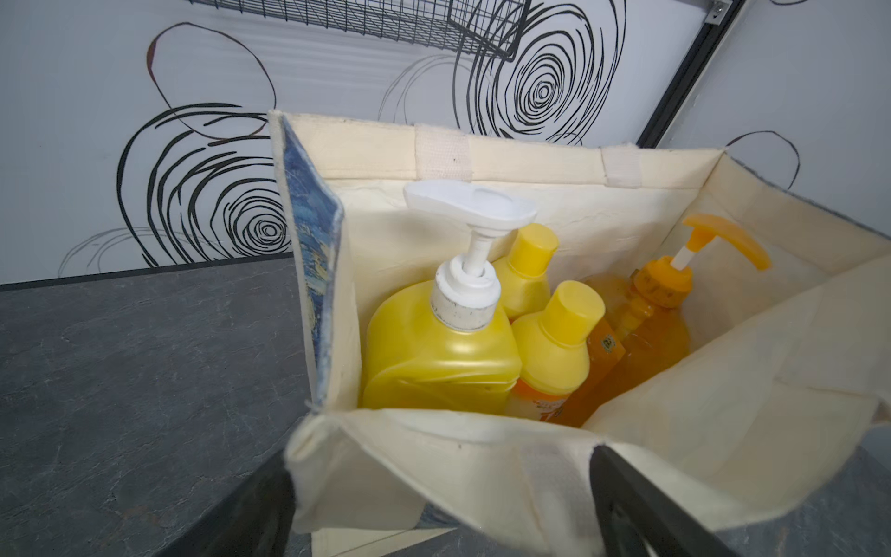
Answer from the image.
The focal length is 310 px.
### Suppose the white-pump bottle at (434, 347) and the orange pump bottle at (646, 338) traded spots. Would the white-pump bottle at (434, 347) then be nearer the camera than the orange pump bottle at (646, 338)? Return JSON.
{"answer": "no"}

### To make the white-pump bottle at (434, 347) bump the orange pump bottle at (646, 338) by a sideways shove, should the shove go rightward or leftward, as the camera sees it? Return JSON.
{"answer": "rightward"}

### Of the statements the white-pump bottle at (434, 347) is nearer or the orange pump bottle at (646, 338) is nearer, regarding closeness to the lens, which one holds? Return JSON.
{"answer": "the white-pump bottle is nearer"}

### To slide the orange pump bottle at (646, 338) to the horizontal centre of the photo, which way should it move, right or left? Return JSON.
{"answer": "left"}

